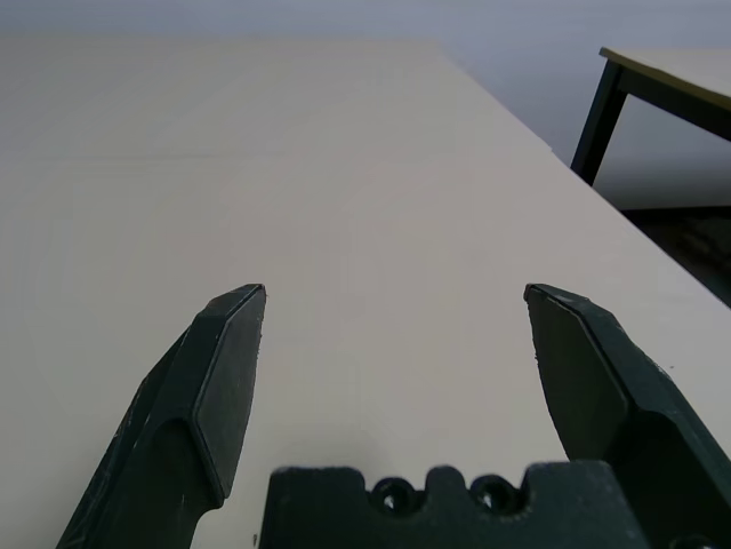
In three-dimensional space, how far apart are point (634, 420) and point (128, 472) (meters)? I get 0.083m.
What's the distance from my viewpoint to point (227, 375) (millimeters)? That's 92mm.
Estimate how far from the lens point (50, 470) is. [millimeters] The depth is 190mm.
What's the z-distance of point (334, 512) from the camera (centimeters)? Depth: 5.8cm.
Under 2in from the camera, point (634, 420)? No.
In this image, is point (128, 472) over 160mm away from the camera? No.
